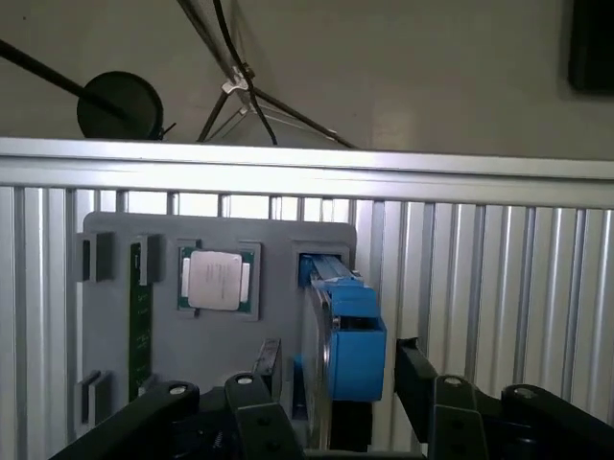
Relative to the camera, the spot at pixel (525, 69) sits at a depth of 109.9 cm.
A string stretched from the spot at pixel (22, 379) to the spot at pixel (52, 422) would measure 4.0 cm.
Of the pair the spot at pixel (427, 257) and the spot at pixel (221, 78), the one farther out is the spot at pixel (221, 78).
